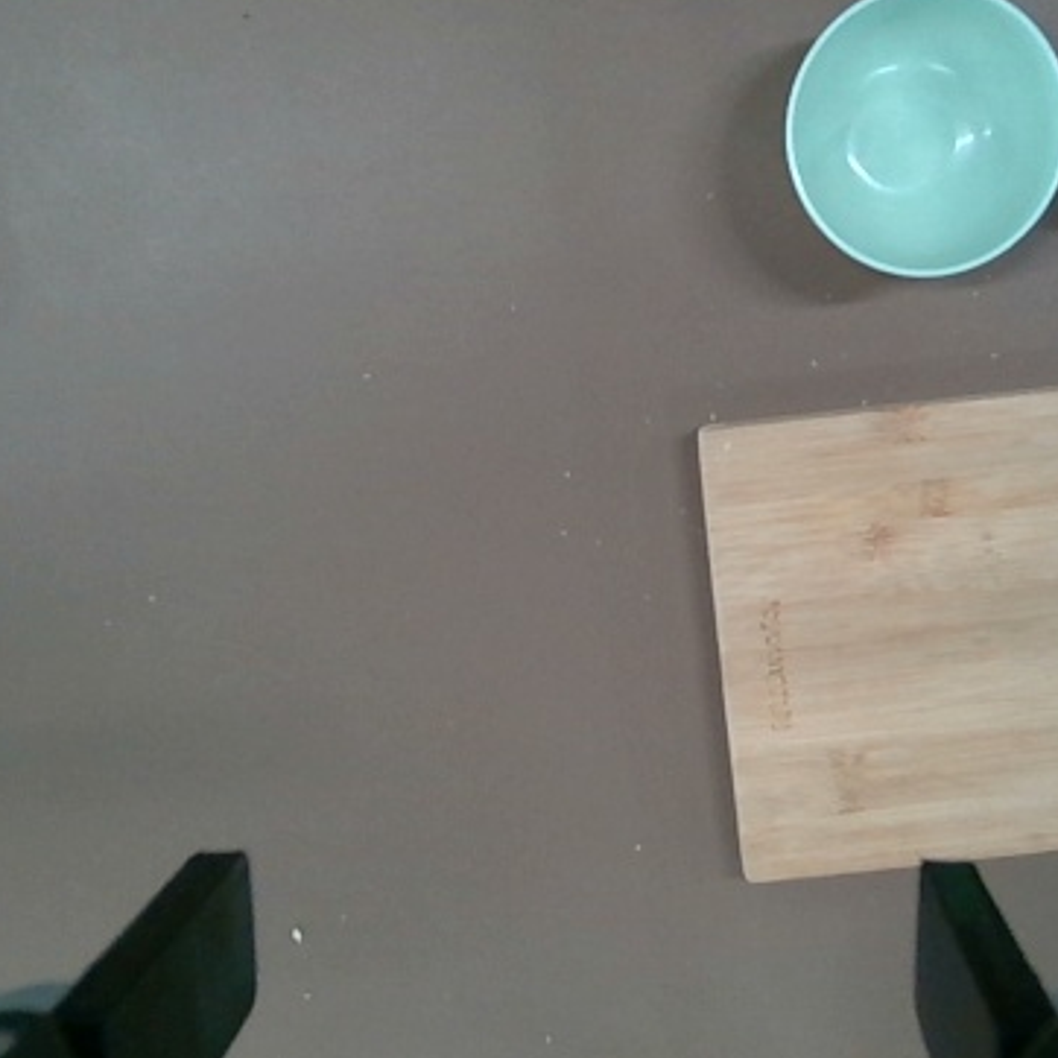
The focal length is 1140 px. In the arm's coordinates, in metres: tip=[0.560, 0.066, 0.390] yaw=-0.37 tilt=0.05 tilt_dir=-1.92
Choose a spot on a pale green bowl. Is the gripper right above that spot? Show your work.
Pale green bowl: at (933, 106)
Where the gripper would land: (639, 461)
Offset right in the picture ≈ 0.135 m
Offset up in the picture ≈ 0.163 m
Picture right, in the arm's axes = (cos(yaw), sin(yaw)) = (cos(-0.37), sin(-0.37)) = (0.932, -0.362)
Picture up, in the arm's axes = (-sin(yaw), cos(yaw)) = (0.362, 0.932)
Move = offset right × picture right + offset up × picture up = 0.135 × (0.932, -0.362) + 0.163 × (0.362, 0.932) = (0.185, 0.103) m
Goal = tip + move = (0.560, 0.066) + (0.185, 0.103) = (0.745, 0.169) m
Distance to move = √(0.185² + 0.103²) = 0.212 m
Lined up (within 0.02 m)? 0.212 ≥ 0.02, so no
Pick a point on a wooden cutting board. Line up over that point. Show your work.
Wooden cutting board: at (960, 623)
Where the gripper would land: (639, 461)
Offset right in the picture ≈ 0.156 m
Offset up in the picture ≈ -0.081 m
Picture right, in the arm's axes = (cos(yaw), sin(yaw)) = (cos(-0.37), sin(-0.37)) = (0.932, -0.362)
Picture up, in the arm's axes = (-sin(yaw), cos(yaw)) = (0.362, 0.932)
Move = offset right × picture right + offset up × picture up = 0.156 × (0.932, -0.362) + (-0.081) × (0.362, 0.932) = (0.116, -0.132) m
Goal = tip + move = (0.560, 0.066) + (0.116, -0.132) = (0.676, -0.066) m
Distance to move = √(0.116² + (-0.132)²) = 0.176 m
Lined up before moving (within 0.02 m)? 0.176 ≥ 0.02, so no
